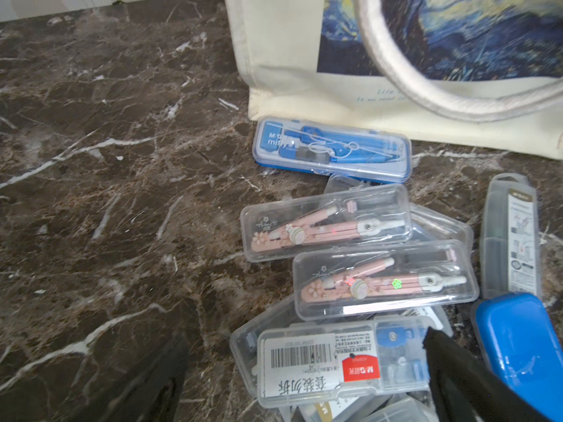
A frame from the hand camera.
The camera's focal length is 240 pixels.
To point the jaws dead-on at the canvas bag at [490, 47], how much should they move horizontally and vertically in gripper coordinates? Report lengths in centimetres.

right by 14.4, up by 11.1

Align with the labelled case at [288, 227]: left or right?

left

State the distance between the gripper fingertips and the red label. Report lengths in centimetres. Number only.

8.1

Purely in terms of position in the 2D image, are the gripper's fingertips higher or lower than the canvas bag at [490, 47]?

lower

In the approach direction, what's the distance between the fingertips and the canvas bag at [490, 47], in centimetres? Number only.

15.7

